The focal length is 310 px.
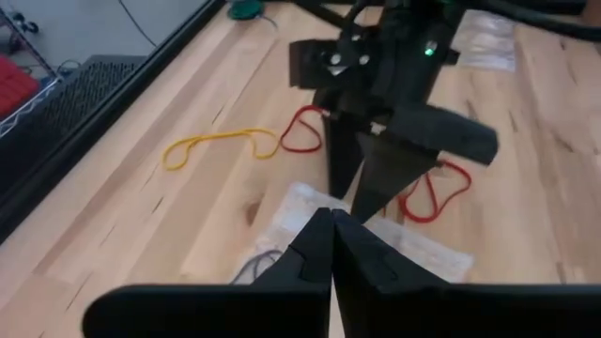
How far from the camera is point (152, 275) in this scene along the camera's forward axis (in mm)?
253

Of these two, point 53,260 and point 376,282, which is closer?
point 376,282

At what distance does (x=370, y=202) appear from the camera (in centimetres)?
22.6

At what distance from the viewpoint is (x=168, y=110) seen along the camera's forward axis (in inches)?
15.32

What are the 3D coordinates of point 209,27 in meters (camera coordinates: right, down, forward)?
(-0.160, -0.247, 0.519)

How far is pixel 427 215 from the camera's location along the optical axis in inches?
10.65

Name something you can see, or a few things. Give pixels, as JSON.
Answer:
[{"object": "yellow band", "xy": [215, 136]}, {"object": "red band", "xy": [302, 131]}]

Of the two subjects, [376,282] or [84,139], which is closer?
[376,282]

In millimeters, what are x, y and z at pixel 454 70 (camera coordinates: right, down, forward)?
(198, -132, 397)

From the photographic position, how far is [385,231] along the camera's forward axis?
10.40 inches

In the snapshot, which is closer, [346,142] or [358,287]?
[358,287]

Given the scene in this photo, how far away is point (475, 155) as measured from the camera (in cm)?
16.2

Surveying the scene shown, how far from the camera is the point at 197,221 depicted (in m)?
0.283

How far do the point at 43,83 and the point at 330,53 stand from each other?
1.253 meters

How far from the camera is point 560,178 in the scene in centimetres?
28.4

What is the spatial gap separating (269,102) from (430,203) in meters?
0.223

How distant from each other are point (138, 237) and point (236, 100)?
0.652 feet

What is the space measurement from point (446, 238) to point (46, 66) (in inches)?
51.34
